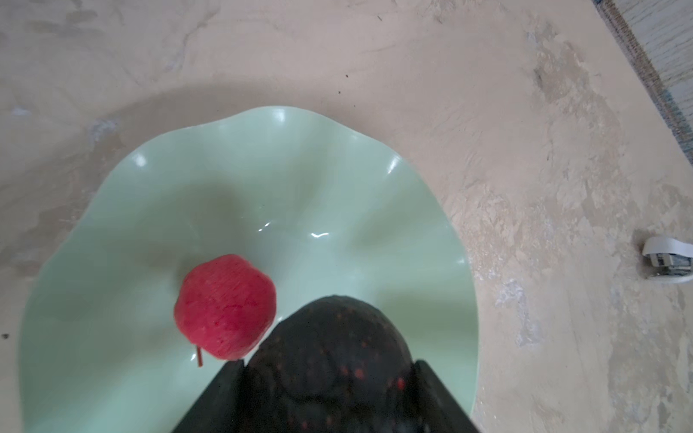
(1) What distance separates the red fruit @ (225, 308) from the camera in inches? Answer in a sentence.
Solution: It's roughly 5.7 inches from the lens.
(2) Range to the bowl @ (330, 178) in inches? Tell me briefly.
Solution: 7.6 inches or so.
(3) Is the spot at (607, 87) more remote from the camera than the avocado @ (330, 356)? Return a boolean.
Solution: True
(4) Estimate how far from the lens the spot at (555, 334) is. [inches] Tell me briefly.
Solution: Roughly 10.9 inches.
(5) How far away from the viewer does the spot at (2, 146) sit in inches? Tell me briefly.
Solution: Maybe 6.5 inches.
